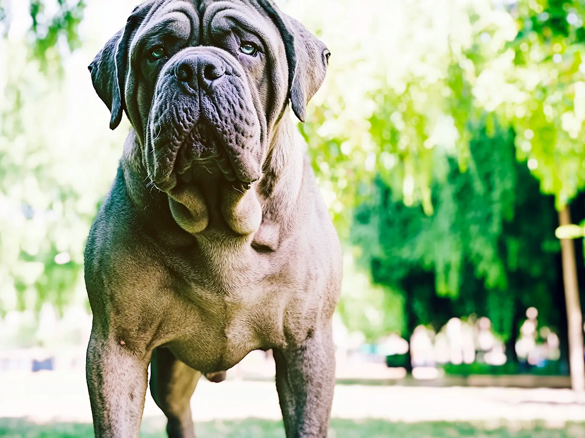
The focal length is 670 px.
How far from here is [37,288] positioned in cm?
1301

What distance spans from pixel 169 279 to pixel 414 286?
66.9ft

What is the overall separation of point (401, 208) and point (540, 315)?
5.22 m

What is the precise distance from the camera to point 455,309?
2220cm

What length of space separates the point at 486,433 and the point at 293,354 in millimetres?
7474

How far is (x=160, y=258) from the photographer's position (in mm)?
2285

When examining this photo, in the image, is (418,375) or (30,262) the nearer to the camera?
(30,262)

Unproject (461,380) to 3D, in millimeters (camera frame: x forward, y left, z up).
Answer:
(21734, -5524, -5296)

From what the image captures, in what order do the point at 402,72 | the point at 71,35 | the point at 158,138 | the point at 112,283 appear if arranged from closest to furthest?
the point at 158,138
the point at 112,283
the point at 71,35
the point at 402,72

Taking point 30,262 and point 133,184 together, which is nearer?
point 133,184

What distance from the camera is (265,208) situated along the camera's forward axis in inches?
93.3

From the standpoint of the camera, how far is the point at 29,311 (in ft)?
53.6

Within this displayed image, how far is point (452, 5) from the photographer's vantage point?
25.7 feet

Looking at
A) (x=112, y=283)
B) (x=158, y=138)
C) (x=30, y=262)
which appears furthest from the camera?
(x=30, y=262)

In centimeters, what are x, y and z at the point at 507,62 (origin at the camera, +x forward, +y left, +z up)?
(807, -261, 190)

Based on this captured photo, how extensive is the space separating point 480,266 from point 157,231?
51.4ft

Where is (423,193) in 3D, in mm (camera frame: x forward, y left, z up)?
(9445, -1856, 357)

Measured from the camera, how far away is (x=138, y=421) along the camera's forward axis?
2361mm

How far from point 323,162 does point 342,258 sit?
5.62m

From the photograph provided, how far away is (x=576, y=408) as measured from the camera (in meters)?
12.9

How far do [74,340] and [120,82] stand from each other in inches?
1507

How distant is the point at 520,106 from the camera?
26.5 feet

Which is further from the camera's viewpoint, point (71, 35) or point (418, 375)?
point (418, 375)
